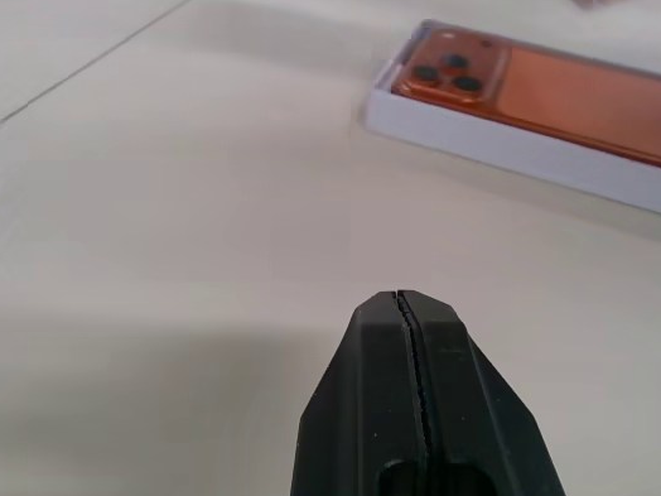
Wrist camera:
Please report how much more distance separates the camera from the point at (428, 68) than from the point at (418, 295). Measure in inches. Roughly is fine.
5 in

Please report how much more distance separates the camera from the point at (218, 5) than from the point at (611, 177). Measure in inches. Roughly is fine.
5 in

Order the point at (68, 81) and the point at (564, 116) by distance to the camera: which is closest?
The point at (564, 116)

